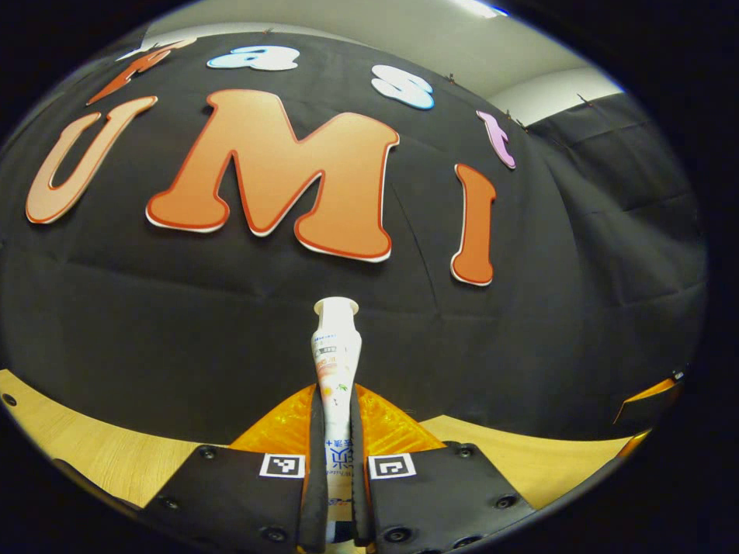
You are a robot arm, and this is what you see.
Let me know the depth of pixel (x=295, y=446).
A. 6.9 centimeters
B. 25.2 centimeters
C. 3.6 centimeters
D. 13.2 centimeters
A
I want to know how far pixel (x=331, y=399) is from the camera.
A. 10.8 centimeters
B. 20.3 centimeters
A
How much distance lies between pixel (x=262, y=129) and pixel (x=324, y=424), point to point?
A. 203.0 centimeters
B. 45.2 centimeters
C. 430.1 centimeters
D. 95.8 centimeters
B
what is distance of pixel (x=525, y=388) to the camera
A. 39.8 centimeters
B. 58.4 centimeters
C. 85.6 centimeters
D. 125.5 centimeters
B
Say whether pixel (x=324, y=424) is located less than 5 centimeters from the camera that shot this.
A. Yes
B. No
B
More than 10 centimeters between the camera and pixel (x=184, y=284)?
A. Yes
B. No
A
